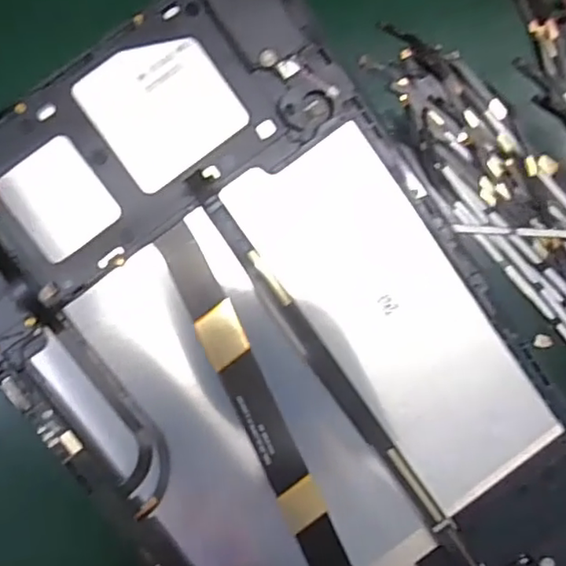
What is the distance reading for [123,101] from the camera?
197 mm

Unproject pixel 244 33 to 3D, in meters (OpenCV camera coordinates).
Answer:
(-0.014, -0.078, 0.203)

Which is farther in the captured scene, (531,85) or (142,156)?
(531,85)

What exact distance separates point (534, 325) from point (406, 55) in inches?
5.31

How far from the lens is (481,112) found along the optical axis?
291mm

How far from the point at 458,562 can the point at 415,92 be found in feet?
0.645

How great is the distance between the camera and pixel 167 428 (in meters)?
0.197

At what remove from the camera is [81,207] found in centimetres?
19.2

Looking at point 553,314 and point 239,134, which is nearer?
point 239,134

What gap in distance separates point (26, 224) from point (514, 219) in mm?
211

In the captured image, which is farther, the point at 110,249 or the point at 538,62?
the point at 538,62

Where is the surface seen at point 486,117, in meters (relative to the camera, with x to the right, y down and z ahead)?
(0.090, -0.072, 0.291)

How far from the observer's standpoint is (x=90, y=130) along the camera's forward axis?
19.5cm

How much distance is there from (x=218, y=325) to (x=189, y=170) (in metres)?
0.051

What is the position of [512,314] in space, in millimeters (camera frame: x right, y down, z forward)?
(104, 16, 288)

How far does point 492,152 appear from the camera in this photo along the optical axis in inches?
11.35

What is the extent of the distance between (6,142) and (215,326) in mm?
87

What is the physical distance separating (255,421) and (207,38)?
0.124 metres

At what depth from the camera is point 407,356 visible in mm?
394

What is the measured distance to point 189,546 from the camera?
0.196 m

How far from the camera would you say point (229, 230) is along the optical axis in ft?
0.639
